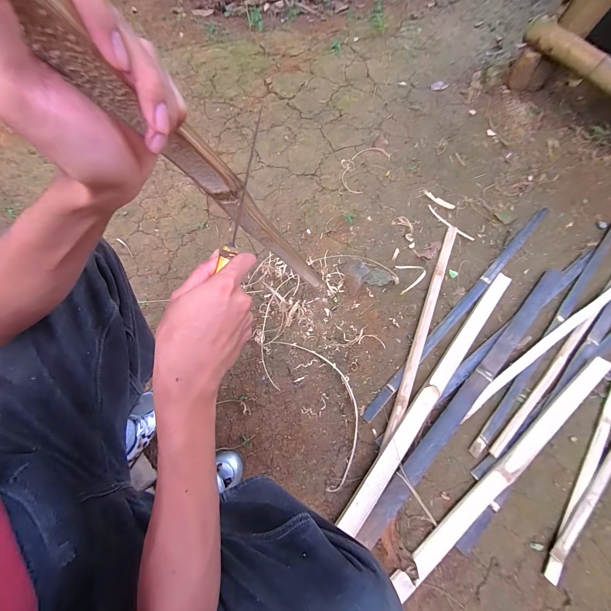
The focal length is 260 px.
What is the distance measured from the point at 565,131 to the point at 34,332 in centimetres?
158.0

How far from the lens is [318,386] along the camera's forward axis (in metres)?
0.687

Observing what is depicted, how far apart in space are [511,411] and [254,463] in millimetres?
662

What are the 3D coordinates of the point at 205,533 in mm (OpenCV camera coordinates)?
(-88, 200, 231)

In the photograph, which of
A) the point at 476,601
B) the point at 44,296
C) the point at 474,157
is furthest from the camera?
the point at 474,157

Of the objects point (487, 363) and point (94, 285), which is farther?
point (487, 363)

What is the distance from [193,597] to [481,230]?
1022 millimetres

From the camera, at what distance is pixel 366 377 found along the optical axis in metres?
0.699

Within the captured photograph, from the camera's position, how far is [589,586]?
582 mm

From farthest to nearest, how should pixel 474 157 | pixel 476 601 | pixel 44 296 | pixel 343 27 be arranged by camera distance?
pixel 343 27, pixel 474 157, pixel 476 601, pixel 44 296

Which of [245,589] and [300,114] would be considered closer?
[245,589]

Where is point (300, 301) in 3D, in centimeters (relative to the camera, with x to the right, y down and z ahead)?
(-1.5, -1.1, 74.0)

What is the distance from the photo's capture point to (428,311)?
0.751 m

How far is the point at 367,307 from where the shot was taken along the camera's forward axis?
2.484 ft

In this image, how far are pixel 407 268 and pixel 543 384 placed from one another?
46.1cm

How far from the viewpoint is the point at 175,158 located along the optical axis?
205mm

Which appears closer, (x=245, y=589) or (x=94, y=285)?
(x=245, y=589)

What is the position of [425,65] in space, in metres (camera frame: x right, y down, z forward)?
(0.492, -0.984, 1.079)

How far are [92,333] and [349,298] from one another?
0.583 metres

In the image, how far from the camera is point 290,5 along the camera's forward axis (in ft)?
4.059

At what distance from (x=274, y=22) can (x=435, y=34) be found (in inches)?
28.32

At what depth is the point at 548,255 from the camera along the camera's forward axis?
806 mm

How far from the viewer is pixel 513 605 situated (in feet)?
1.871
